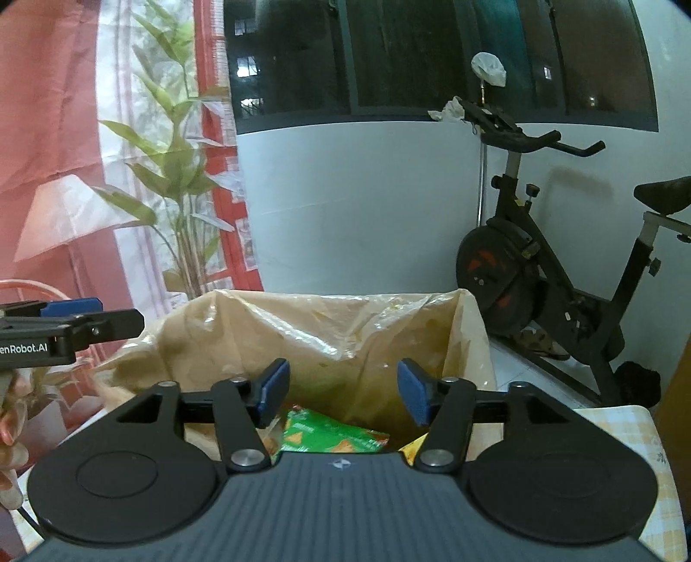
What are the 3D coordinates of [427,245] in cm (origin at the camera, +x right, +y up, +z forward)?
(38.9, 18.2, 141.9)

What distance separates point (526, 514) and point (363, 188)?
126.6cm

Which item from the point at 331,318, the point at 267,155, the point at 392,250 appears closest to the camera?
the point at 331,318

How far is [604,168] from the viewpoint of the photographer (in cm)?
82.4

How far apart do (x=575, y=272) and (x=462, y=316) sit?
1193 mm

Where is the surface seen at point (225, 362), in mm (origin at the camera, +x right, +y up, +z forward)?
(-139, -91, 359)

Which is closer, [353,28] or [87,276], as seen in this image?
[87,276]

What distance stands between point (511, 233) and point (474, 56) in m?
0.955

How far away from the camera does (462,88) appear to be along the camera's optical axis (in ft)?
4.504

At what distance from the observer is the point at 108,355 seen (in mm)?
513

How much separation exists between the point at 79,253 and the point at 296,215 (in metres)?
0.794

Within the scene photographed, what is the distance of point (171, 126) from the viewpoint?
1.896 ft

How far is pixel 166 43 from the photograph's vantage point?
1.629 feet

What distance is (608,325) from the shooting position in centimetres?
75.5

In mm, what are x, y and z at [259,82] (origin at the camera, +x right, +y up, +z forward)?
(-335, 825, 1091)

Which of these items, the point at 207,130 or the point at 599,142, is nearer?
the point at 207,130

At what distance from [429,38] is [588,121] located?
902 millimetres

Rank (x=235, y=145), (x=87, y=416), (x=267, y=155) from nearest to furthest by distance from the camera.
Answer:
(x=87, y=416)
(x=235, y=145)
(x=267, y=155)

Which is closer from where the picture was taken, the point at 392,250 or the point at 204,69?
the point at 204,69

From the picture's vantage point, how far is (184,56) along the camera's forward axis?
0.551 m

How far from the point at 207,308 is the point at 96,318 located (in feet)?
0.655

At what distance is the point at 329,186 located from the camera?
1170mm

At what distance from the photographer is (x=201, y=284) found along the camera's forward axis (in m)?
0.727
